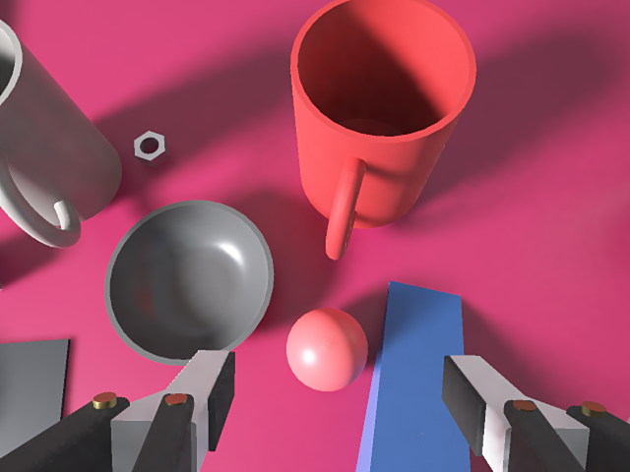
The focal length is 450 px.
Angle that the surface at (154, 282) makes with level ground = 30°
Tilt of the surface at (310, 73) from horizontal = 90°
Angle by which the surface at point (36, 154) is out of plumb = 0°
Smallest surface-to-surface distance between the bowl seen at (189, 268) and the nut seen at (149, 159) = 0.05 m
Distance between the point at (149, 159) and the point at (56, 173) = 0.06 m
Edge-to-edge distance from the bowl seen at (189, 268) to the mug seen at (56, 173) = 0.02 m
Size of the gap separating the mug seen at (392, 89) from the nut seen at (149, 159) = 0.09 m
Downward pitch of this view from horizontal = 71°
